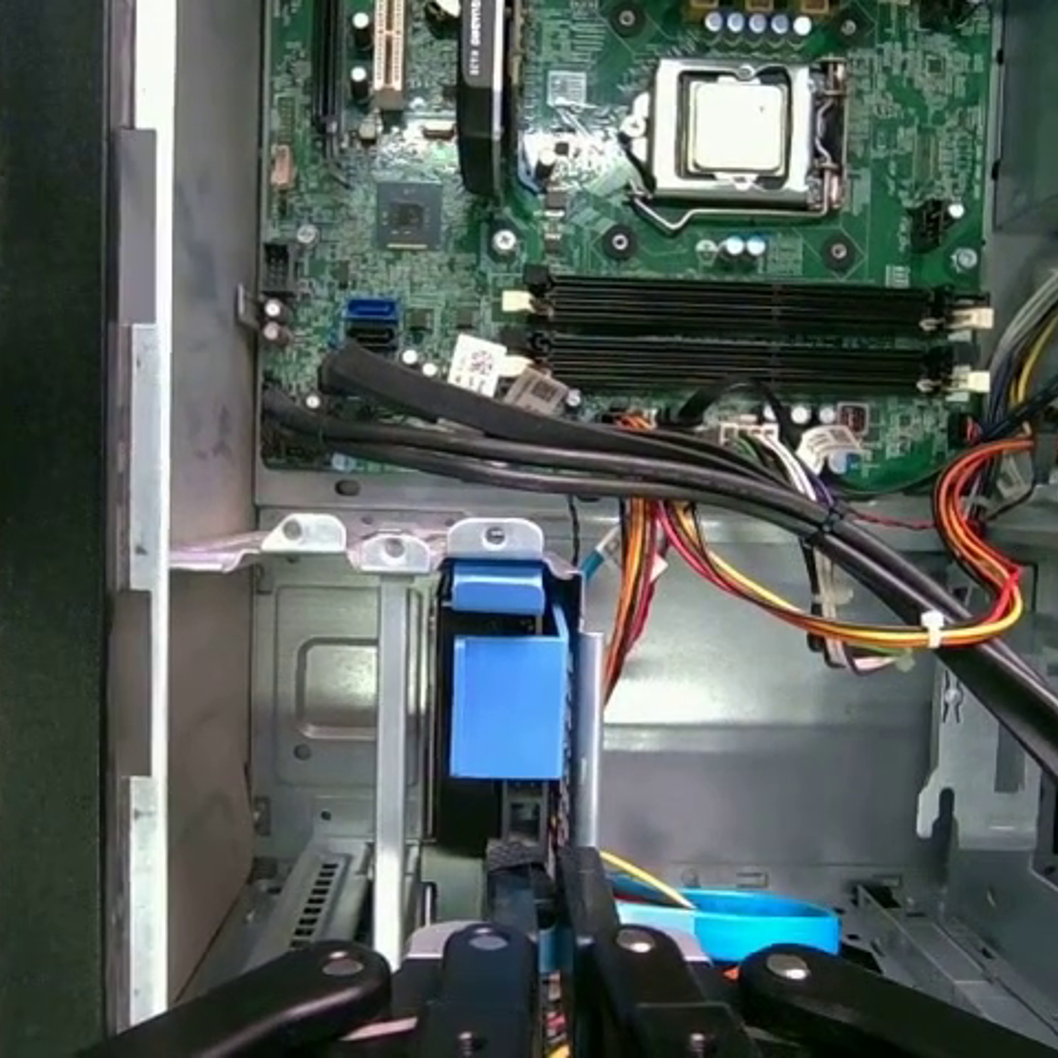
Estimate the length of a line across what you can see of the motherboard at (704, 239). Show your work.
Actual span: about 24.8 cm
Endpoints: (262, 233), (980, 244)
Span in pixels = sqrt((980 - 262)^2 + (244 - 233)^2) = 718 px
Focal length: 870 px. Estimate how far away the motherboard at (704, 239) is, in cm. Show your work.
Depth = focal length * actual span / span in pixels = 870 * 24.8 / 718 = 30.1 cm
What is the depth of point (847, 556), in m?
0.239
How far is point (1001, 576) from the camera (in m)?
0.247
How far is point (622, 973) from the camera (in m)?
0.098
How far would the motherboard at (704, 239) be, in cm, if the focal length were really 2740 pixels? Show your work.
Depth = focal length * actual span / span in pixels = 2740 * 24.8 / 718 = 94.6 cm
